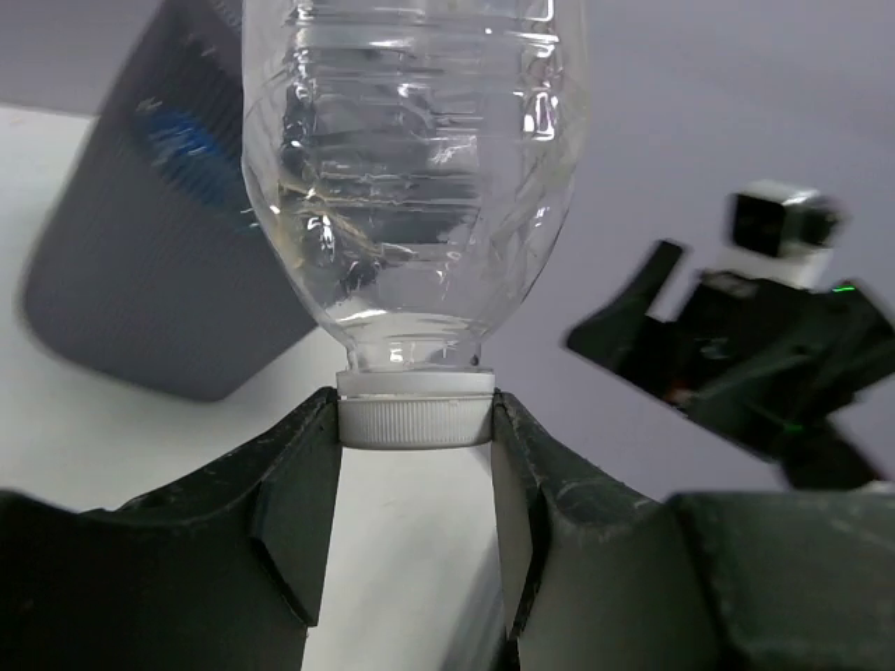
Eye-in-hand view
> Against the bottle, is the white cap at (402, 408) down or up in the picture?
Down
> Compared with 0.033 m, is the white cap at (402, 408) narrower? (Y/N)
Y
